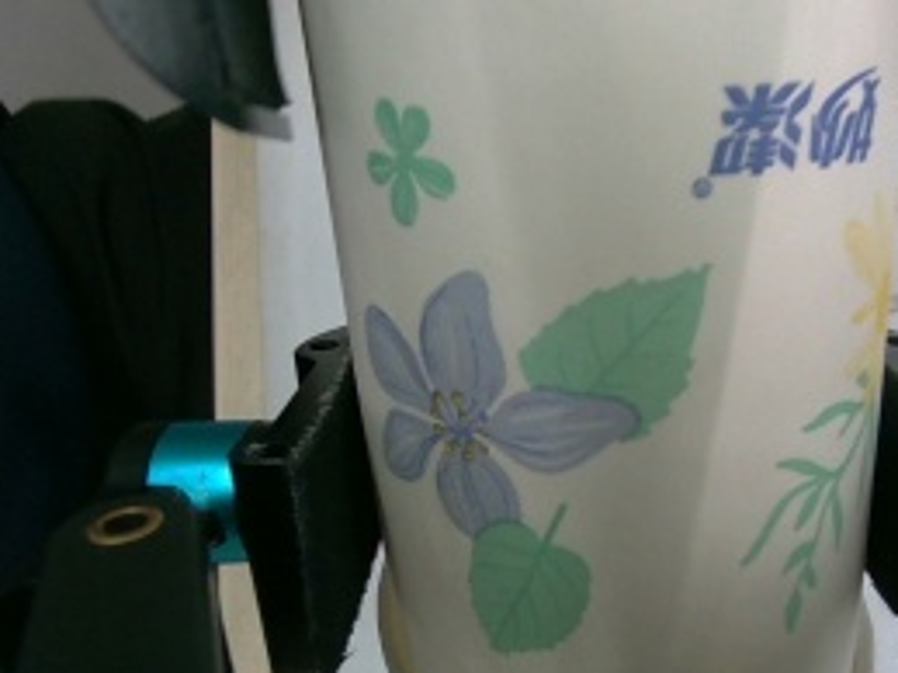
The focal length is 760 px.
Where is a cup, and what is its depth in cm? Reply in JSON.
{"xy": [611, 164], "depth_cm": 6.2}
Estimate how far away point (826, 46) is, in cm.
6.1
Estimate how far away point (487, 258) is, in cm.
6.6
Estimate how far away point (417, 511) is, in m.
0.081
